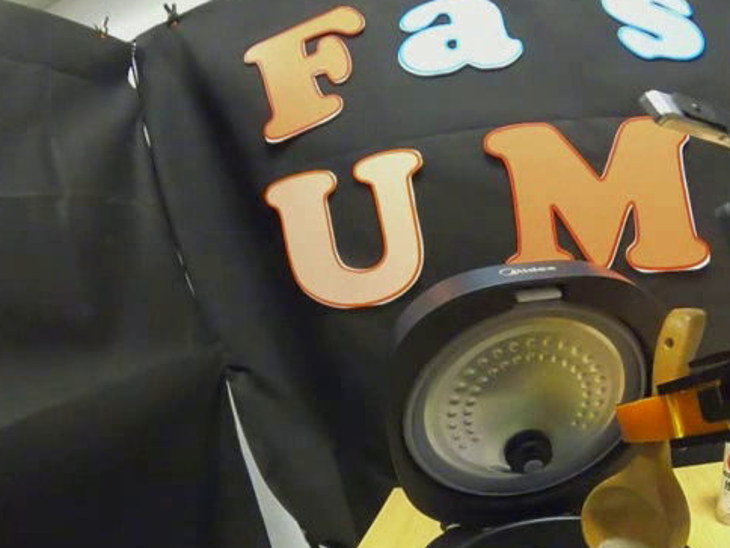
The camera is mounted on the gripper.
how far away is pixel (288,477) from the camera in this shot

about 102.2 centimetres

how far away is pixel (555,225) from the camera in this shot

about 73.5 centimetres

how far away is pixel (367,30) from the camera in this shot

about 86.9 centimetres

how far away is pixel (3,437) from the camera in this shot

about 52.2 centimetres

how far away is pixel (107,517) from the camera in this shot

about 62.6 centimetres

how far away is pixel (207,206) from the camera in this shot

about 102.0 centimetres

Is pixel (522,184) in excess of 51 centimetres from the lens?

yep

